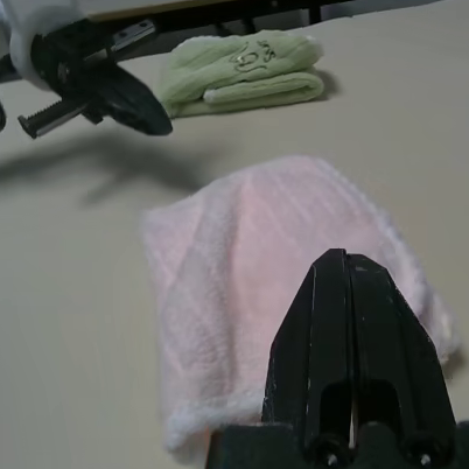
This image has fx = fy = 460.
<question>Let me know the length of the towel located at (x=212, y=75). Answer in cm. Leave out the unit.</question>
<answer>16.4</answer>
